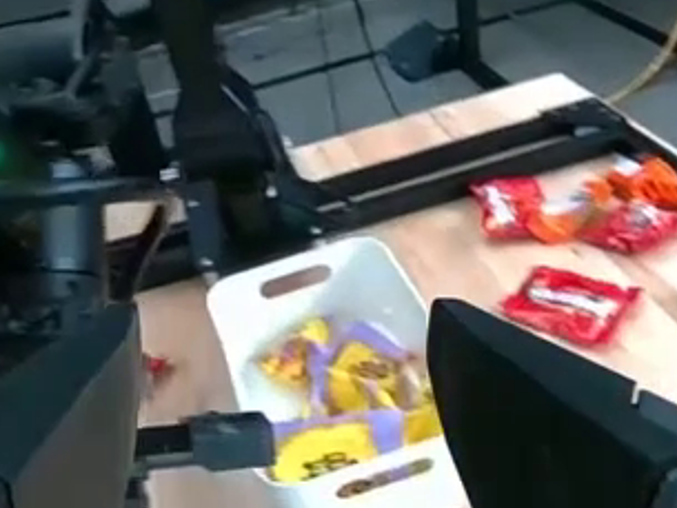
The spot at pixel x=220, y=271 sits 66.4 cm from the camera.
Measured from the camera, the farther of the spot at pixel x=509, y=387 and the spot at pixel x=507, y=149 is the spot at pixel x=507, y=149.
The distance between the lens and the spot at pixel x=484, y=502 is 9.4 cm.
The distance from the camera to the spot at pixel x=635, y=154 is 72.9 cm.
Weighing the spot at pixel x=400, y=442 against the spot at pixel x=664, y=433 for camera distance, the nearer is the spot at pixel x=664, y=433.
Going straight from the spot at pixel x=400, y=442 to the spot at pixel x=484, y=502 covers 34.9 cm.
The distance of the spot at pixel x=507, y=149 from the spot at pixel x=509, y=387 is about 70.2 cm.
